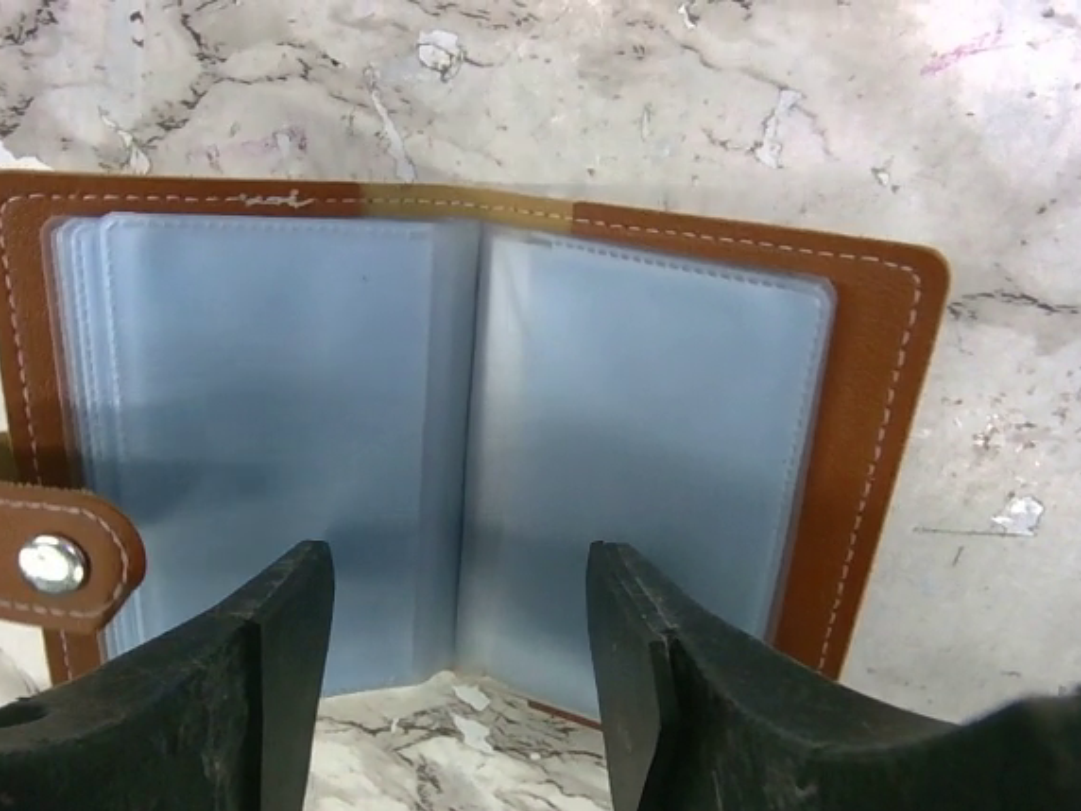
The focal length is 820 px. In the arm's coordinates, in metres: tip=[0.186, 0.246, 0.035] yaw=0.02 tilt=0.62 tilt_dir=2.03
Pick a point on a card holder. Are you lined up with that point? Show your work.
Card holder: pixel (456, 379)
Where the gripper would land if lowered straight down: (480, 535)
Gap right in the image ≈ -0.003 m
Gap up in the image ≈ 0.031 m
Image right, in the arm's axes = (cos(yaw), sin(yaw)) = (cos(0.02), sin(0.02)) = (1.000, 0.020)
Image up, in the arm's axes = (-sin(yaw), cos(yaw)) = (-0.020, 1.000)
Move = gap right · image right + gap up · image up = -0.003 · (1.000, 0.020) + 0.031 · (-0.020, 1.000) = (-0.004, 0.031) m
Goal = tip + move = (0.186, 0.246) + (-0.004, 0.031) = (0.182, 0.277) m
Length of the move = √((-0.004)² + 0.031²) = 0.031 m
Lined up (within 0.02 m)? 0.031 ≥ 0.02, so no
